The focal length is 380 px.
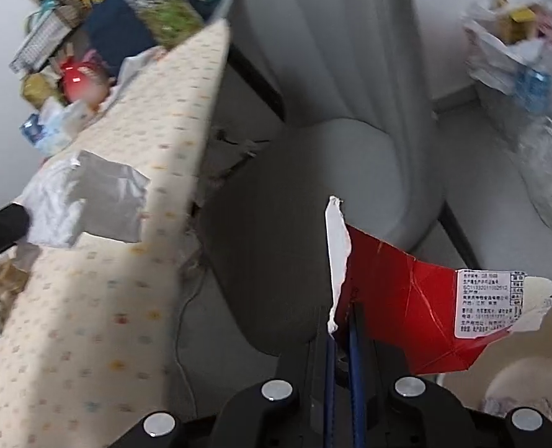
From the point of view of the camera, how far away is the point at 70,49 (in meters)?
0.867

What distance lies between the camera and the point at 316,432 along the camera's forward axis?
0.070 m

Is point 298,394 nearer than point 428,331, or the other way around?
point 298,394

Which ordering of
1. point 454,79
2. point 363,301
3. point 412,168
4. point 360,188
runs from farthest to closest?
1. point 454,79
2. point 360,188
3. point 412,168
4. point 363,301

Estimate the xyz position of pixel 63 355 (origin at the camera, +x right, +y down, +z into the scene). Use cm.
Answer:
(-15.3, 9.1, 22.8)

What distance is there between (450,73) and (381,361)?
121.8 centimetres

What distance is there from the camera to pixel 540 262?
73.6cm

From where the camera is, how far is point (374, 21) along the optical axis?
1.107ft

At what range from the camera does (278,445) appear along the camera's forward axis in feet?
0.222

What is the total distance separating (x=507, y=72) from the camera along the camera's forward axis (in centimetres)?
75.1

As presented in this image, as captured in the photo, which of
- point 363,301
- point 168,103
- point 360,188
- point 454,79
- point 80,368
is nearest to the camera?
point 363,301

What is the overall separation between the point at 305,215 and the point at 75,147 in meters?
0.443

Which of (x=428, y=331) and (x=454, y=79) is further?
(x=454, y=79)

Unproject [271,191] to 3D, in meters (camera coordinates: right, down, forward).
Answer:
(-0.009, -0.061, 0.717)

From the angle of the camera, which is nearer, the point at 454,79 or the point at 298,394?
the point at 298,394

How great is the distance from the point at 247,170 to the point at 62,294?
56.7 cm

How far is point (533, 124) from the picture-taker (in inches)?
27.28

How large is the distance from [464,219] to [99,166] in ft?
3.098

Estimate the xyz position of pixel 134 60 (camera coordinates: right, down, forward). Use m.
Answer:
(-0.295, -0.321, 0.680)

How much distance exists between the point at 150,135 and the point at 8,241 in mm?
240

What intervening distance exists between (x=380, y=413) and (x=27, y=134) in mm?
1026

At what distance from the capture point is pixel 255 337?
549 mm

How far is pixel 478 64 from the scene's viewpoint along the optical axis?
843mm
